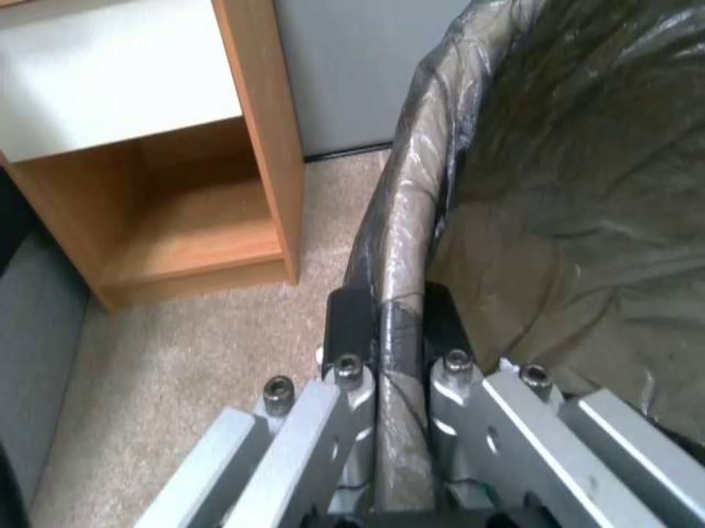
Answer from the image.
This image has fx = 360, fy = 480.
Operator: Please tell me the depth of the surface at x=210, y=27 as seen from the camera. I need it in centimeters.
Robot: About 44.9cm.
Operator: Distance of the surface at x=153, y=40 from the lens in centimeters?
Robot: The surface at x=153, y=40 sits about 45.0cm away.
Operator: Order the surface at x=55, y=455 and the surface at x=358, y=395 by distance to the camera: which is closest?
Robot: The surface at x=358, y=395 is closest.
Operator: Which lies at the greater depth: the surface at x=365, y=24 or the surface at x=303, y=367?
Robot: The surface at x=365, y=24.
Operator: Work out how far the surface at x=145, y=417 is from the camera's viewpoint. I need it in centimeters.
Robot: About 62.2cm.
